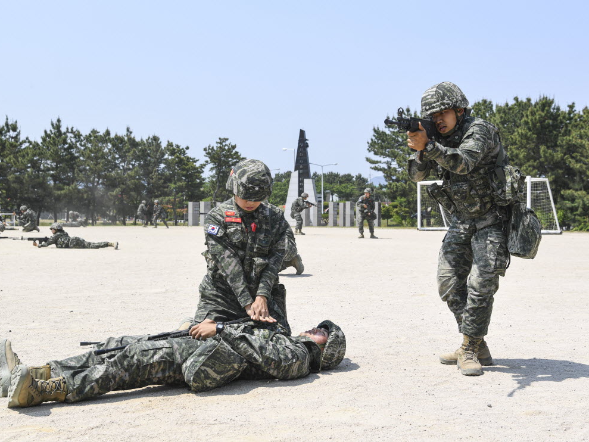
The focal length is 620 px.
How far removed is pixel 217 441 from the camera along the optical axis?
10.0 feet

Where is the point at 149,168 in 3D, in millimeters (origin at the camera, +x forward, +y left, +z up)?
(71275, 16761, 6010)

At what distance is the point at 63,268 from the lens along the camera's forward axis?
40.5 ft

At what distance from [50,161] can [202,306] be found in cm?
5705

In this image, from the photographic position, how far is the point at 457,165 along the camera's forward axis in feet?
14.1

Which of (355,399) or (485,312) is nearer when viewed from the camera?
(355,399)

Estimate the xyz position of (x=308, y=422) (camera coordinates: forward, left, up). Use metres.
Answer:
(3.37, -0.07, -1.10)

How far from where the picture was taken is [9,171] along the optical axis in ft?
174

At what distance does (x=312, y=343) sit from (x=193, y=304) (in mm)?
3541

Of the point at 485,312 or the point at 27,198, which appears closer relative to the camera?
the point at 485,312

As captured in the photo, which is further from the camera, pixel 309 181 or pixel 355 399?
pixel 309 181

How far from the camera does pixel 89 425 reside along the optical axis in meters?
3.31

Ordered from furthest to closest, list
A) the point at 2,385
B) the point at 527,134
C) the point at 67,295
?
1. the point at 527,134
2. the point at 67,295
3. the point at 2,385

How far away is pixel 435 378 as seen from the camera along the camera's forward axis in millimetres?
4342

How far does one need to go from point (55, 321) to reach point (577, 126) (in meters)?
43.5

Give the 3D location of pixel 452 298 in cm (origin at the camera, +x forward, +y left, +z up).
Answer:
(486, -124, -61)

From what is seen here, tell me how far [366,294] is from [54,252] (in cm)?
1127

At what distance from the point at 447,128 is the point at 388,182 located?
4962cm

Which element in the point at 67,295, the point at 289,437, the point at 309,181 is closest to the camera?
the point at 289,437

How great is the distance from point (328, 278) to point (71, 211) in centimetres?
5330

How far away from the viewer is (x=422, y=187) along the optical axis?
4192 cm

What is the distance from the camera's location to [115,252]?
17164 millimetres

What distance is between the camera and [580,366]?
4696 mm
